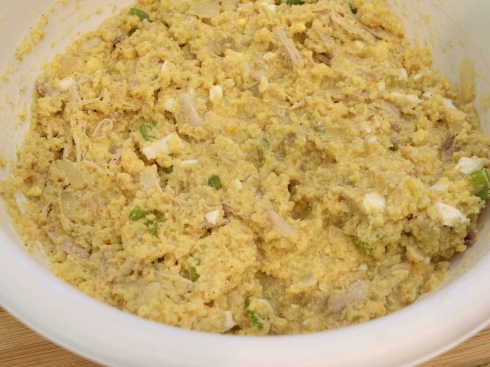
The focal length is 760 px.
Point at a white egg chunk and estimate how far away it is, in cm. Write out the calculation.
Pixel: (162, 146)
Opposite edges: (144, 154), (180, 139)
Size in pixels = sqrt((180 - 144)^2 + (154 - 139)^2) = 39 px
True size: about 1.9 cm
Distance = focal length * true size / size in pixels = 760 * 1.9 / 39 = 37.0 cm
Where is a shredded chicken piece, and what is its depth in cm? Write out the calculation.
Pixel: (67, 245)
Opposite edges: (42, 228), (88, 258)
Size in pixels = sqrt((88 - 42)^2 + (258 - 228)^2) = 55 px
True size: about 2.5 cm
Distance = focal length * true size / size in pixels = 760 * 2.5 / 55 = 34.5 cm
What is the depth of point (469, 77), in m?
0.391
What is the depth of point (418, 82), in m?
0.402
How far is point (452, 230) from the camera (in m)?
0.336
